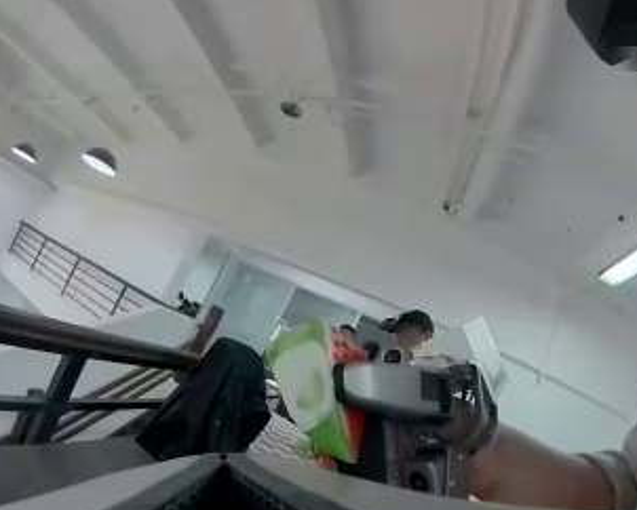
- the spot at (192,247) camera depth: 4.47m
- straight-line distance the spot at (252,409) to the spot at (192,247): 3.80m
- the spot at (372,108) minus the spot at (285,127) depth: -0.89m
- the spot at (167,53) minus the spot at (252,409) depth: 2.13m
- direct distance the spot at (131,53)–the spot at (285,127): 2.16m
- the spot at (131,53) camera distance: 3.30m
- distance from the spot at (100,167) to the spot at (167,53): 1.65m
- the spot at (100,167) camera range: 3.47m
